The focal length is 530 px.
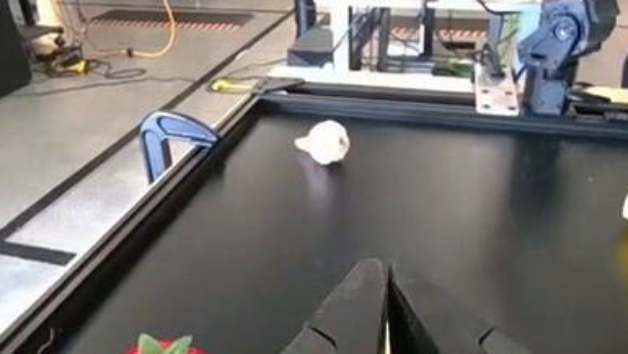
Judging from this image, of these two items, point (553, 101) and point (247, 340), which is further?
point (553, 101)

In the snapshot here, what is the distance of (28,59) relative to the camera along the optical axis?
3.447m

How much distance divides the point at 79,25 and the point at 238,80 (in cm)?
195.8

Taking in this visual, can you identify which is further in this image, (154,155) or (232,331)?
(154,155)

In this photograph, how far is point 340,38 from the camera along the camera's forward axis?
1749 millimetres

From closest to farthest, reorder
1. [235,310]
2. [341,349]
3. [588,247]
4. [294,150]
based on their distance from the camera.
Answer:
[341,349]
[235,310]
[588,247]
[294,150]

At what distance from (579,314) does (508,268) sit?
2.47 inches

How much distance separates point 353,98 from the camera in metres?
0.691

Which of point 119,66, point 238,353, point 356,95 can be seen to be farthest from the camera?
point 119,66

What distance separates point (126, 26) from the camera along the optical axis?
178.49 inches

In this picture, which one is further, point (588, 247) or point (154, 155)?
point (154, 155)

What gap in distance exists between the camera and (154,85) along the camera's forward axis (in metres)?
3.352

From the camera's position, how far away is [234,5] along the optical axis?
16.892 ft

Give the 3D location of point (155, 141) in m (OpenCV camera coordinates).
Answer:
(-0.177, -0.040, 0.606)

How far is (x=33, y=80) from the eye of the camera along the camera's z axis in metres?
3.516

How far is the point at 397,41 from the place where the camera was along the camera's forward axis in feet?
9.353

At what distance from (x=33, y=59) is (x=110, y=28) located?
0.964 meters

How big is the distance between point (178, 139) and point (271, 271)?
0.249 metres

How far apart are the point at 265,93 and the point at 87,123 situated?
8.149 feet

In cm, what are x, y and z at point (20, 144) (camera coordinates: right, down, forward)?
(-146.4, -16.1, 271.0)

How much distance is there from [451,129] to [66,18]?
4546 mm

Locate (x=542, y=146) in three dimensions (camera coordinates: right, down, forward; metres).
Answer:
(0.257, -0.035, 0.582)

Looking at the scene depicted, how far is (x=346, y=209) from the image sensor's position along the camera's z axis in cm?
48.6
